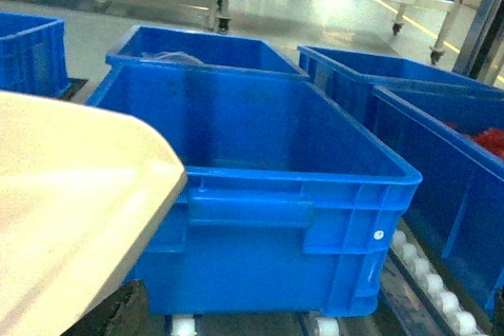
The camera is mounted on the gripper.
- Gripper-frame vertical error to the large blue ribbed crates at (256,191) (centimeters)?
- down by 8.9 centimeters
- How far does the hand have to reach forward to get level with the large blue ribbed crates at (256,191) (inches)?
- around 9.1 inches
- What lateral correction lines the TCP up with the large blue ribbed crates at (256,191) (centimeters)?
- left by 2.6 centimeters
